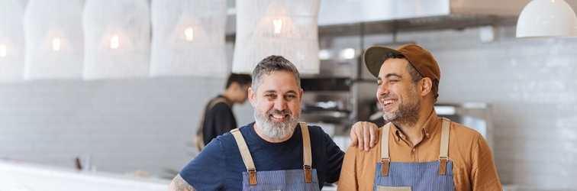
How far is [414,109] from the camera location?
279 cm

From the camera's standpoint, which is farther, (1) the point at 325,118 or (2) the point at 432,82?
(1) the point at 325,118

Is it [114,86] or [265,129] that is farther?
[114,86]

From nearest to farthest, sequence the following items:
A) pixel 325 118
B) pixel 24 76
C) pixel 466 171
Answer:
pixel 466 171, pixel 24 76, pixel 325 118

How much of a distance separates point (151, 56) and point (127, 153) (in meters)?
3.73

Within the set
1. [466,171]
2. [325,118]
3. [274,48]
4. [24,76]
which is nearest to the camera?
[466,171]

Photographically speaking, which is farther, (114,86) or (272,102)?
(114,86)

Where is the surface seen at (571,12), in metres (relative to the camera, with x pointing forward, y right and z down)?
(3.67, 1.29, -0.38)

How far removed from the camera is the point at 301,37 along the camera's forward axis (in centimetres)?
401

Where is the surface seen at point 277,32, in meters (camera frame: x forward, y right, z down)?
(3.98, -0.05, -0.31)

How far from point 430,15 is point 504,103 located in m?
1.62

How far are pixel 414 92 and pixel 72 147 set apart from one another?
5586mm

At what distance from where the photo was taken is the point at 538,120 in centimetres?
634

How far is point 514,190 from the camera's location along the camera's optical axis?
5.62m

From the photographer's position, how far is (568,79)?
20.0ft

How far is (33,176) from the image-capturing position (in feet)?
18.2

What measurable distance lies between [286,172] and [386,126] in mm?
399

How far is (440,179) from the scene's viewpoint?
2.70 meters

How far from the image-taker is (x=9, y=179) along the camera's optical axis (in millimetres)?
5898

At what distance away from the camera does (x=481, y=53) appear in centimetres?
666

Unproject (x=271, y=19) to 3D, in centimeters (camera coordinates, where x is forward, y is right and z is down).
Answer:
(400, -9, -38)

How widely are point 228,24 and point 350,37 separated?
1.30 metres

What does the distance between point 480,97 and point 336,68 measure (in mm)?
1266
